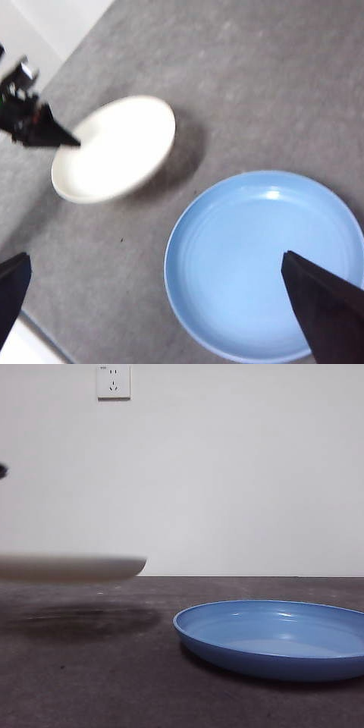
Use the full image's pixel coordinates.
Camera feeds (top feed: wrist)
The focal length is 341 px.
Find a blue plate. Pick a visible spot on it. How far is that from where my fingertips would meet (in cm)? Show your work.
Where the fingertips would meet: pixel (158, 262), depth ≈ 12.3 cm
Blue plate: pixel (264, 262), depth ≈ 35.6 cm
Forward = object depth - fingertip depth = 35.6 - 12.3 = 23.3 cm
Right of the fingertips ≈ 11.1 cm
Down from the fingertips ≈ 5.5 cm
Straight-line distance = sqrt(forward^2 + right^2 + down^2) = sqrt(23.3^2 + 11.1^2 + 5.5^2) = 26.4 cm
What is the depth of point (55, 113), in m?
0.741
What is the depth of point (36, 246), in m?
0.544
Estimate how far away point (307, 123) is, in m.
0.423
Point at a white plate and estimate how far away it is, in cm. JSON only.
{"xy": [116, 148], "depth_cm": 53.1}
